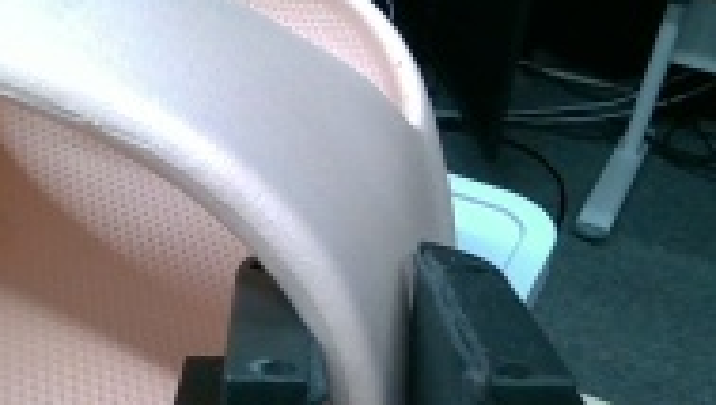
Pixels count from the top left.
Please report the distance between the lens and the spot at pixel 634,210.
1.800 metres
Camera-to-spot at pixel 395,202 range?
0.121 metres
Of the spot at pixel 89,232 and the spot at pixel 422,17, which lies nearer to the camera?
the spot at pixel 89,232
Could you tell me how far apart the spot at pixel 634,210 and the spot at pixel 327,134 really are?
1.788 metres
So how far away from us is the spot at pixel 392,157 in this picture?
0.131 metres
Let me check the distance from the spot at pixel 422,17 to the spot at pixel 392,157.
1.916 metres
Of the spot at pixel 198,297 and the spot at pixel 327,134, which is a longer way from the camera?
the spot at pixel 198,297
